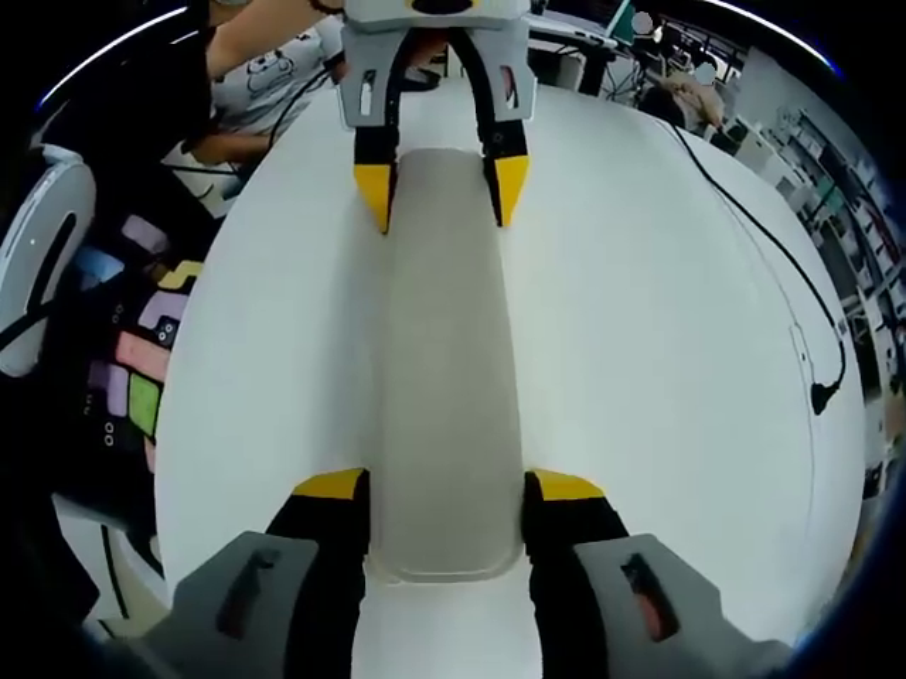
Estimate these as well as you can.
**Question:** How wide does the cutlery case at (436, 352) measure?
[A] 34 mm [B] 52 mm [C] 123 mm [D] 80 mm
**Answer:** [B] 52 mm

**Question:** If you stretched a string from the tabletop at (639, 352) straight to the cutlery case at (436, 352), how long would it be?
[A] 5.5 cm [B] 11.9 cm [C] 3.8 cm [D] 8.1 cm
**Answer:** [B] 11.9 cm

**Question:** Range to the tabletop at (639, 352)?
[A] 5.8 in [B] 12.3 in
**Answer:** [A] 5.8 in

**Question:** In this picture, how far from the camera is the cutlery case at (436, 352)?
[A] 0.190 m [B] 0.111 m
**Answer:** [B] 0.111 m

